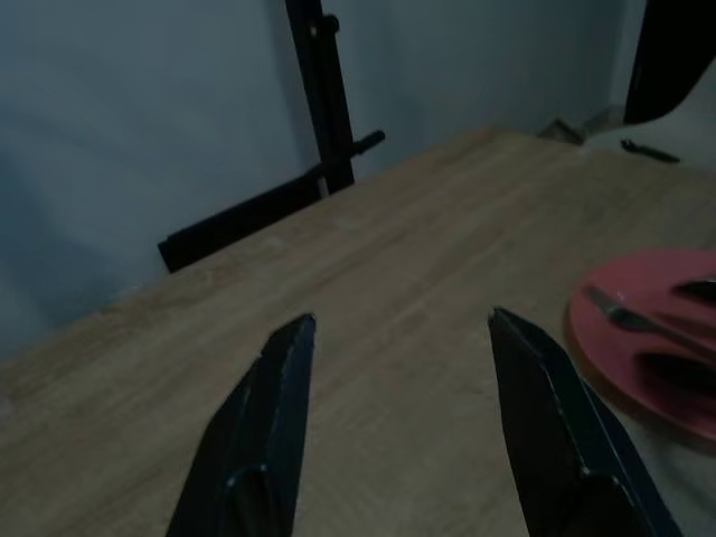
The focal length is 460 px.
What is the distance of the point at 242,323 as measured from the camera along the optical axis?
42.6 centimetres

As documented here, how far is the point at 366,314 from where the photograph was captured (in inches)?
16.32

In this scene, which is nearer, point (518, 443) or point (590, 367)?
point (518, 443)

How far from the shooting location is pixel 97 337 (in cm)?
43.5

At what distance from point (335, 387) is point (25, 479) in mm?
225

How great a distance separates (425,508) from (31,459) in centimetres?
28.6

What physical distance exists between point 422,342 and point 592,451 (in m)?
0.32

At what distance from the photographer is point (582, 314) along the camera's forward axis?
37.1cm

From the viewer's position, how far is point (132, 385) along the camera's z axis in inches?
15.01

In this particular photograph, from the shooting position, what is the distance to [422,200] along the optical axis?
0.57 m

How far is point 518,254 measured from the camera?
0.46 metres

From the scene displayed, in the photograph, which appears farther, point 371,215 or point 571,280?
point 371,215

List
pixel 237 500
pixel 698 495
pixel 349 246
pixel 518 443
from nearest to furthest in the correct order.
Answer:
pixel 237 500 < pixel 518 443 < pixel 698 495 < pixel 349 246

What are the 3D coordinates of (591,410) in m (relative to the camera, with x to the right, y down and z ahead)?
(0.038, 0.023, 0.074)

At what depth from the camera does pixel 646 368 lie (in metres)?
0.33

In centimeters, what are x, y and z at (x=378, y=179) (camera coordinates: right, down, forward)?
(2.7, -12.3, 62.9)

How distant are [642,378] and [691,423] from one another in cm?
4.2

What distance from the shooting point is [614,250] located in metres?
0.45

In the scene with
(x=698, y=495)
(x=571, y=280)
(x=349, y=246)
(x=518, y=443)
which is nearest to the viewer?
(x=518, y=443)

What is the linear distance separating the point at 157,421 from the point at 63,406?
0.09 meters

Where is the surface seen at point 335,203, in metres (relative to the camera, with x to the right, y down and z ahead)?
(-0.031, -0.085, 0.589)

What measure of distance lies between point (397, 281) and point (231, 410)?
1.233 ft
